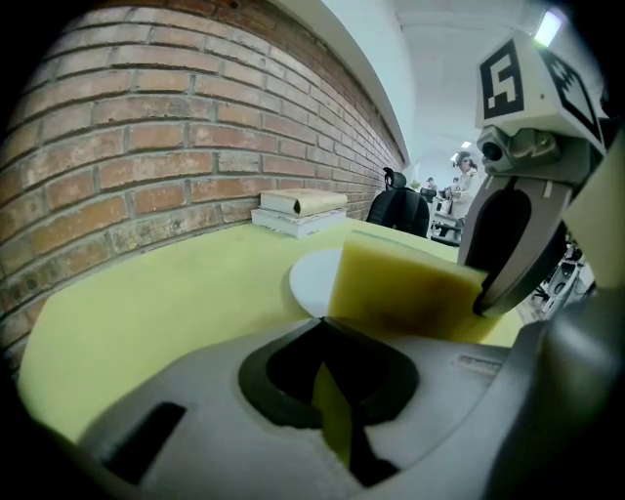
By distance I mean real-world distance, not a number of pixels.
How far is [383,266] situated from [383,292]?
18 mm

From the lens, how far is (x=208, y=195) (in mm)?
271

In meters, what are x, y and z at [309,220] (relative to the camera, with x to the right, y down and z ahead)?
(-0.016, -0.060, 0.313)

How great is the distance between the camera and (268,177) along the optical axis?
37.9 cm

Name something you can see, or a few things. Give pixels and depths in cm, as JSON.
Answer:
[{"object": "cloth", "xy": [404, 292], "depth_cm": 8.0}]

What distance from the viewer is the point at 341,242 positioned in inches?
11.91

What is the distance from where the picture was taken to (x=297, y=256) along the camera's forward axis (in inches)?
9.40

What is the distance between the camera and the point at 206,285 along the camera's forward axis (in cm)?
15.4

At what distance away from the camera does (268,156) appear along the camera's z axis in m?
0.355

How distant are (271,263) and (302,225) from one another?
0.114 metres

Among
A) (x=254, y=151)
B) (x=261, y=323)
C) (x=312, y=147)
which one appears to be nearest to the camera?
(x=261, y=323)

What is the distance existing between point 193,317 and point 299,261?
144 mm

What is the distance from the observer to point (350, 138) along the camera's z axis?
2.113 ft

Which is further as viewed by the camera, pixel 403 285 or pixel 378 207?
pixel 378 207

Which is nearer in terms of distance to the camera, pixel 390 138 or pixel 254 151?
pixel 254 151

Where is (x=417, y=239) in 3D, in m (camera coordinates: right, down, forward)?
(0.281, -0.023, 0.364)

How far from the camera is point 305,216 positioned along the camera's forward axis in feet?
1.059
